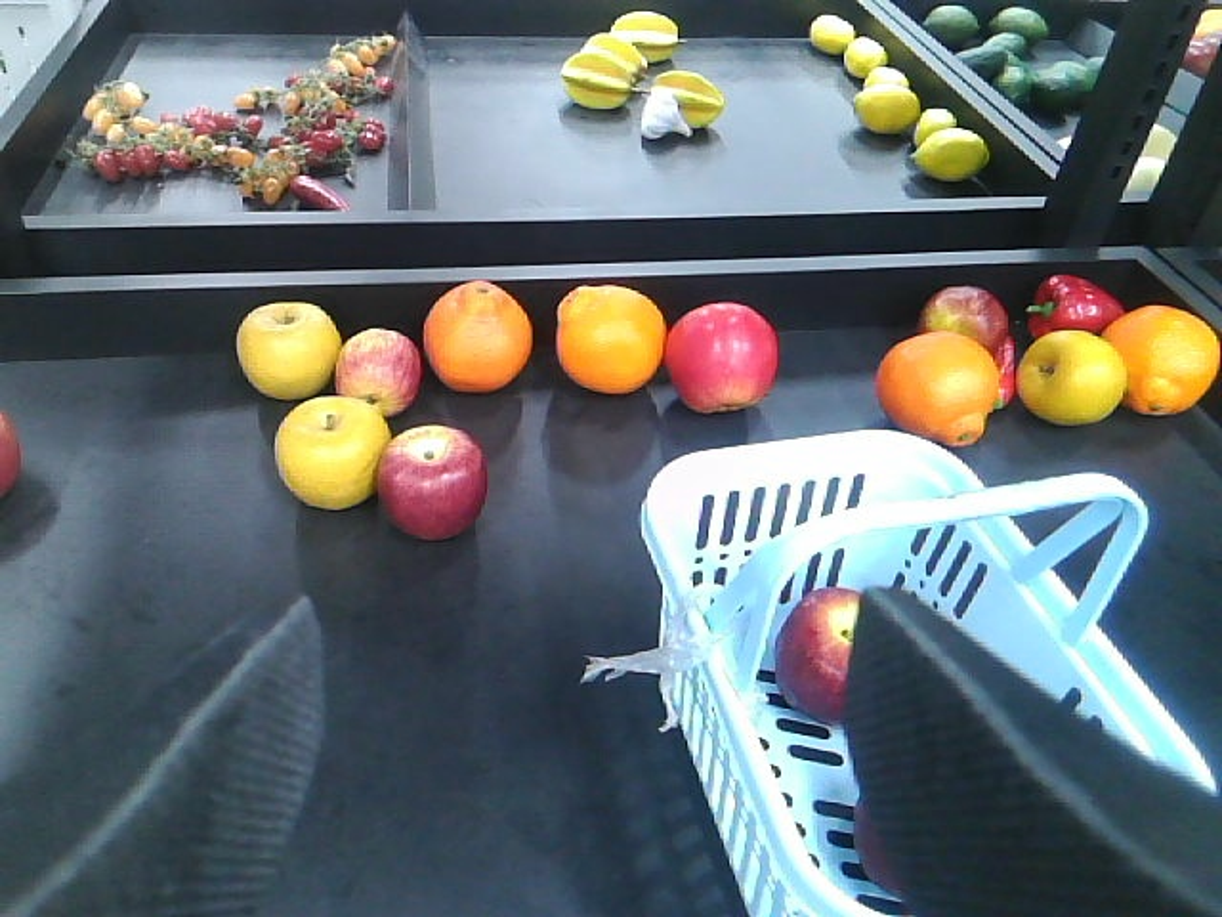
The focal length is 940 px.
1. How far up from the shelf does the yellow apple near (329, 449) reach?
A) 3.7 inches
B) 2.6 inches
B
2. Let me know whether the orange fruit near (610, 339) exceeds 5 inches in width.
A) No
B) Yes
A
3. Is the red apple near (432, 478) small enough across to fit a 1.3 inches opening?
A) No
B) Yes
A
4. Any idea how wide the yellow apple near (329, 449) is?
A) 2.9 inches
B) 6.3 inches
A
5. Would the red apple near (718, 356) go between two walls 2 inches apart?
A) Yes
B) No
B
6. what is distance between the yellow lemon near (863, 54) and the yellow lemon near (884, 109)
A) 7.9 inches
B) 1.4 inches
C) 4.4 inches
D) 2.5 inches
A
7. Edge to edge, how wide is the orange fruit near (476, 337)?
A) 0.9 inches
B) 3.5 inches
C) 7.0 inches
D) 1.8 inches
B
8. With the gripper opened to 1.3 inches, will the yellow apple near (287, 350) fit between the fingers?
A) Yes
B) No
B
